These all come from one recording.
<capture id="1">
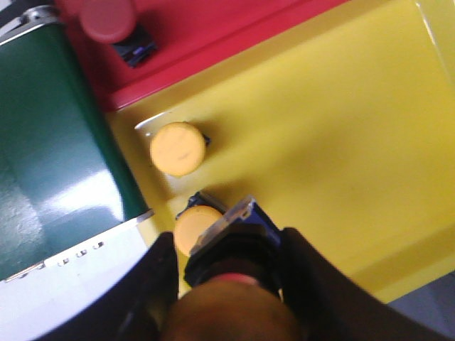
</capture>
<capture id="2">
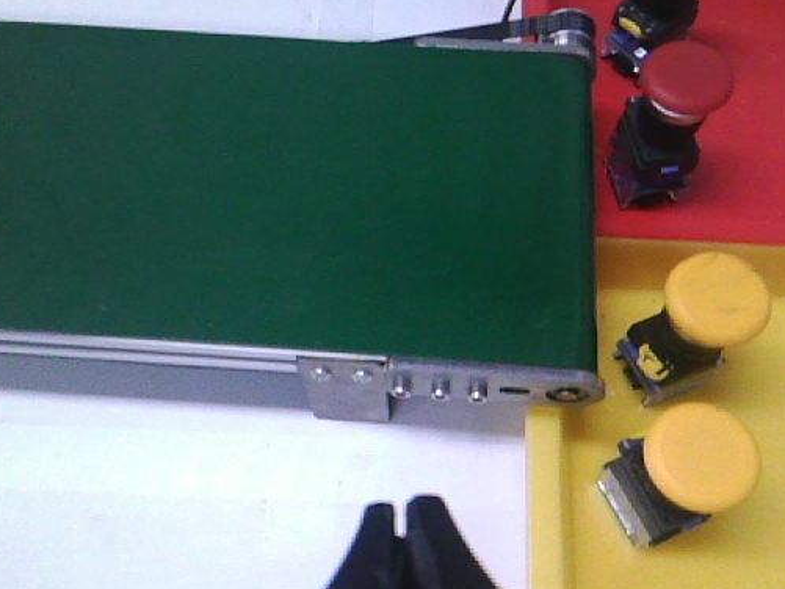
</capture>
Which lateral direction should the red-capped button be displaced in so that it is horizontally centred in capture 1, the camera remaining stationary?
right
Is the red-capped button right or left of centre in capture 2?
right
